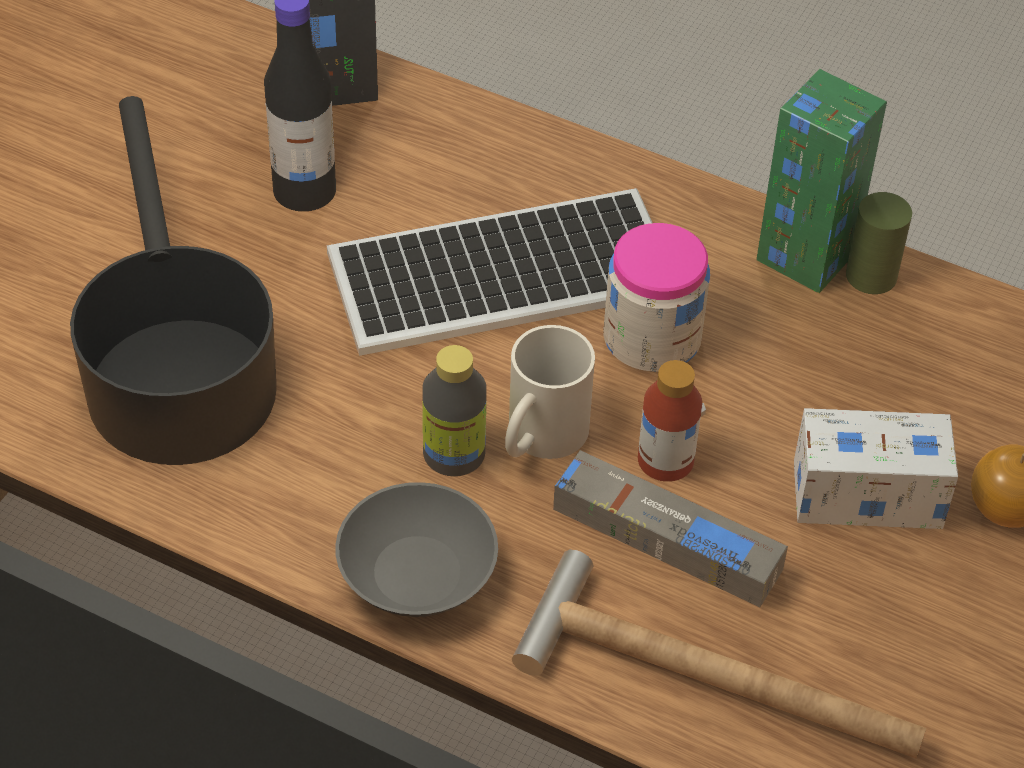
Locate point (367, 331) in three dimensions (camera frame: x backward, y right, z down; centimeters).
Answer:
(-194.8, -12.8, -4.7)

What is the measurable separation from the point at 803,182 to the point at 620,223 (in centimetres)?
19.3

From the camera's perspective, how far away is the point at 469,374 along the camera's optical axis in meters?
1.792

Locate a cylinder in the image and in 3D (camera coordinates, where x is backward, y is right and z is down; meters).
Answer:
(878,242), at (-1.963, 0.328, -0.127)

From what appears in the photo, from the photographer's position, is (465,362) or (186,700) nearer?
(186,700)

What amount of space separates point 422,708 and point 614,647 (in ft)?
2.934

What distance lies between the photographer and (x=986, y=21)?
342.8 centimetres

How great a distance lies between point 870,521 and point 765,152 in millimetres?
1464

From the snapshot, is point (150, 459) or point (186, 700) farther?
point (150, 459)

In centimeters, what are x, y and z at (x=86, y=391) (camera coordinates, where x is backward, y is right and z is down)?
(-185.7, -36.1, 0.6)

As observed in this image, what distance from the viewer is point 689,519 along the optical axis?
179.9 cm

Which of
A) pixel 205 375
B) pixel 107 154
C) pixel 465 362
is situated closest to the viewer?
pixel 465 362

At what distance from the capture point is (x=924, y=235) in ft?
10.248

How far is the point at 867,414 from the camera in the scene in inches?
71.91

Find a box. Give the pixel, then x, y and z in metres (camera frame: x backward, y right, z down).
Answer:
(670, 528), at (-1.793, 0.130, 0.118)

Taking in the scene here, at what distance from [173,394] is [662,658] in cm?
45.2

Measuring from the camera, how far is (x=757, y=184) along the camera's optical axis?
10.441 feet

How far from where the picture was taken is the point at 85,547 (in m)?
2.739

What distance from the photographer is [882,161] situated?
3.220m
